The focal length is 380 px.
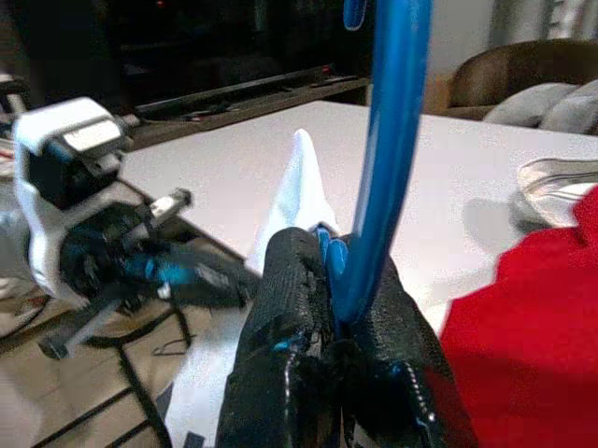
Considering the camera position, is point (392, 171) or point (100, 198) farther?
point (100, 198)

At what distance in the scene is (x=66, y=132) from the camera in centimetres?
16.9

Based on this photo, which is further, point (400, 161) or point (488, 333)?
point (488, 333)

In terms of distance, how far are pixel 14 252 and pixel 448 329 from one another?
267 mm

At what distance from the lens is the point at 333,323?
66 millimetres

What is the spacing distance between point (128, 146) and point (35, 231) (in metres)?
0.066

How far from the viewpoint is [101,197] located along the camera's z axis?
0.212 metres

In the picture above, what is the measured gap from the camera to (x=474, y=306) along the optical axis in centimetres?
23.7

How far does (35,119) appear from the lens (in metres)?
0.164

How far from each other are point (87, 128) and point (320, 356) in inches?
6.68

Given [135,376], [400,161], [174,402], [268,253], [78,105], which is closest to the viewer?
[400,161]

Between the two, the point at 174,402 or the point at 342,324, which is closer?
the point at 342,324

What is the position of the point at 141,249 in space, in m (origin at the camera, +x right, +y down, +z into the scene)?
(-0.085, 0.017, 0.204)

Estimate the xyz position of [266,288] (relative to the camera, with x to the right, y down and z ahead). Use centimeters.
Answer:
(-0.6, 1.3, 6.9)

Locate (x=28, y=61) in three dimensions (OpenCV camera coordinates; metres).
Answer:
(-0.730, -0.428, 1.014)

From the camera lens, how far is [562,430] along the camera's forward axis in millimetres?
190

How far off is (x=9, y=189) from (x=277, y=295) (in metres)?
0.235

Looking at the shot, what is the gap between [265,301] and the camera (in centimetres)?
6.6

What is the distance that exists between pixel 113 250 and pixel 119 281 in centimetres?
1.8

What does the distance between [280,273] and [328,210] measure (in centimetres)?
4.6

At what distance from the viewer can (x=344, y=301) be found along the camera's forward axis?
0.063 meters

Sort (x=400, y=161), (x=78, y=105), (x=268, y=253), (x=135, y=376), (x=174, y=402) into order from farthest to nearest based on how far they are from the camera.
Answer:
(x=135, y=376) > (x=174, y=402) > (x=78, y=105) > (x=268, y=253) > (x=400, y=161)

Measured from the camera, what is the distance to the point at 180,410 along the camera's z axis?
0.227m
